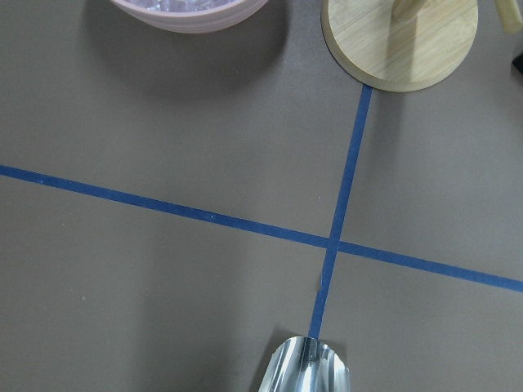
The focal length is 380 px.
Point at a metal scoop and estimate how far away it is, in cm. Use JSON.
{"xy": [304, 365], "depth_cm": 33.8}
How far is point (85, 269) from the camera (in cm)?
36.2
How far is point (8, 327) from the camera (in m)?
0.358
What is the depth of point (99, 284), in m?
0.361
